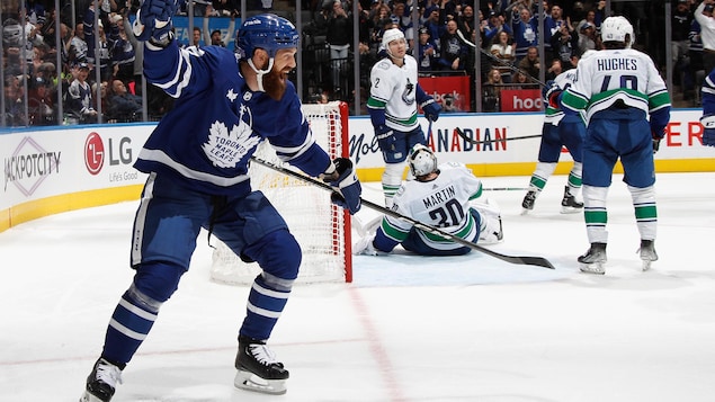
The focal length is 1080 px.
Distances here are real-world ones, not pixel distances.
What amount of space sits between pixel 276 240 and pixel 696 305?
7.52 ft

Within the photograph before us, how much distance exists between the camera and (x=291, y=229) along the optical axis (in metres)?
5.77

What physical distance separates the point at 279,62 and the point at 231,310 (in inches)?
69.8

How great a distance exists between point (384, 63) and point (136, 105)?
382 centimetres

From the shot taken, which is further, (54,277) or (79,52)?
(79,52)

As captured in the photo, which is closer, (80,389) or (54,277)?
(80,389)

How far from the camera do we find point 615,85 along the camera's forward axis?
18.3ft

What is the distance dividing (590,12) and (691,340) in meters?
9.14

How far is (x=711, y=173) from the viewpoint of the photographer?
11.8 meters

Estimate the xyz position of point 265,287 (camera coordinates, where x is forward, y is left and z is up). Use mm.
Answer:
(3432, 293, -275)

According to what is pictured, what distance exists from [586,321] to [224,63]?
6.69 ft

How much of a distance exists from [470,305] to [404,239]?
4.39 feet

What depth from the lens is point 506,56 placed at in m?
12.5

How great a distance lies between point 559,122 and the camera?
8.42 m

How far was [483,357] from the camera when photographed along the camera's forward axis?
3846 millimetres

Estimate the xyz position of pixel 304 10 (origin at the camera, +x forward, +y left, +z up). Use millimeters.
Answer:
(11891, 581, 2090)

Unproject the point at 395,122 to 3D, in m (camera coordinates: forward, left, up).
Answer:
(7.96, -0.28, 0.58)

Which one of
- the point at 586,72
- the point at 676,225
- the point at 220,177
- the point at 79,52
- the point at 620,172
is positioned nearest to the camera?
the point at 220,177

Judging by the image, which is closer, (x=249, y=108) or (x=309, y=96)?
(x=249, y=108)

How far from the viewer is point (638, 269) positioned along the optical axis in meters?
5.79

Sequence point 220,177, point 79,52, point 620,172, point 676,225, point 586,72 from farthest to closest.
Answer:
point 620,172
point 79,52
point 676,225
point 586,72
point 220,177

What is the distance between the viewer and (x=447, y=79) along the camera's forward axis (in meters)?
12.4

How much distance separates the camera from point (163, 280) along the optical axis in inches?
121
